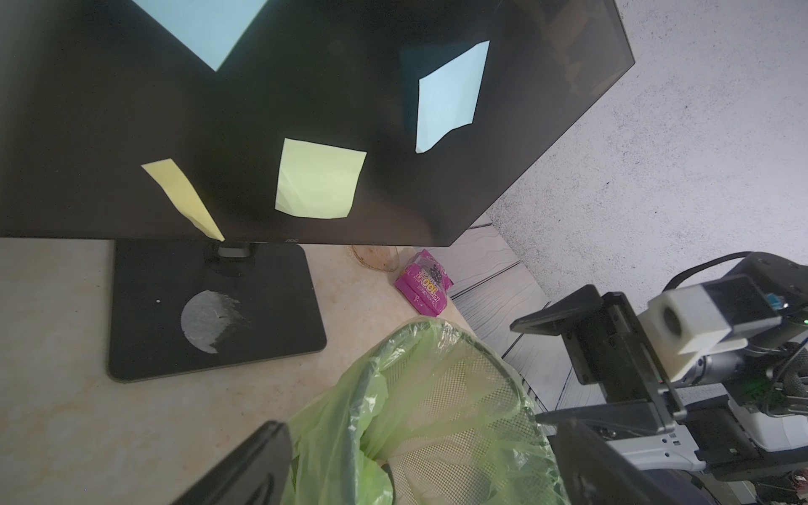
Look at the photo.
how far ahead of the gripper tips is the yellow-green sticky note at (164, 171) along its axis Answer: 15.3 cm
Say whether the arm needs to shift left or right to align with the yellow-green sticky note at (164, 171). Answer: Left
Required end-effector translation to the light-blue sticky note at (450, 86)? Answer: Right by 3.6 cm, up by 10.5 cm, forward by 23.2 cm
